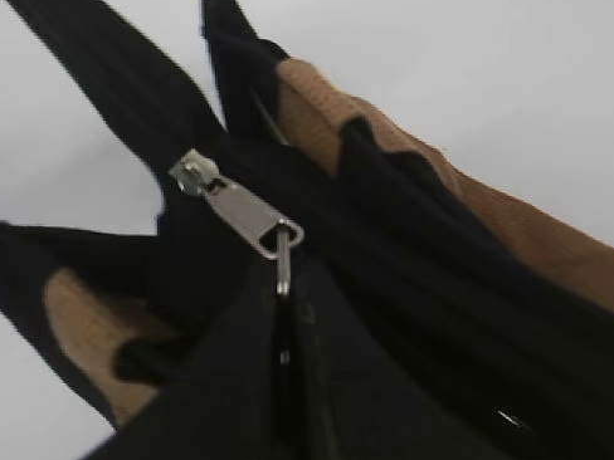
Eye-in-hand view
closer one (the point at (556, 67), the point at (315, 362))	point at (315, 362)
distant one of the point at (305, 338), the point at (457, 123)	point at (457, 123)
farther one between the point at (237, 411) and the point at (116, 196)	point at (116, 196)
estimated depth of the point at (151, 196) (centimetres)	37.6
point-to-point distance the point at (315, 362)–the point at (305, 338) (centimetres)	0.6
